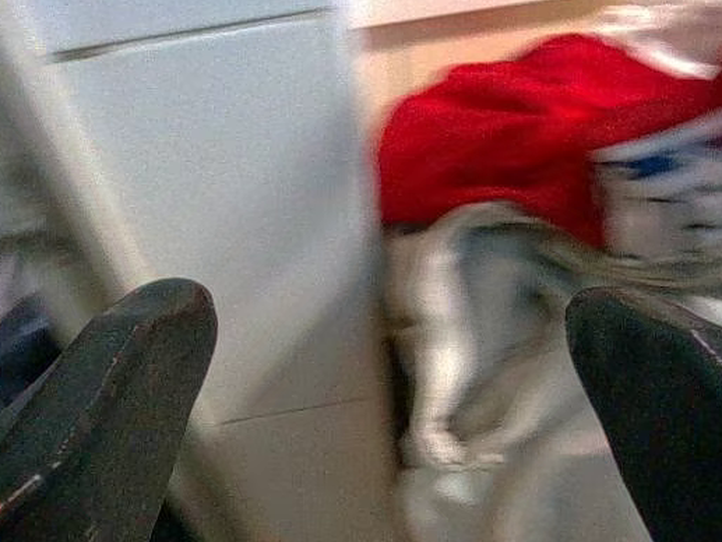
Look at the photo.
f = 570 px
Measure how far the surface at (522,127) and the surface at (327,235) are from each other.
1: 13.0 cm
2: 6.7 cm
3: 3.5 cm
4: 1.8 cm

1

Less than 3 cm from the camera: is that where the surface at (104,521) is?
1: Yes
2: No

2

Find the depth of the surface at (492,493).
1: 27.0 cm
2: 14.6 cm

1

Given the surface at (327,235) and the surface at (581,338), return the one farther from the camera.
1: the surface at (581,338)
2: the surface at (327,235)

2

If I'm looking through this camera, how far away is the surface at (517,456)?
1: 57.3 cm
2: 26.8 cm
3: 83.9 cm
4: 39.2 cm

2

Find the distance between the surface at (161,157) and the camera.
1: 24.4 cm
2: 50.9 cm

1

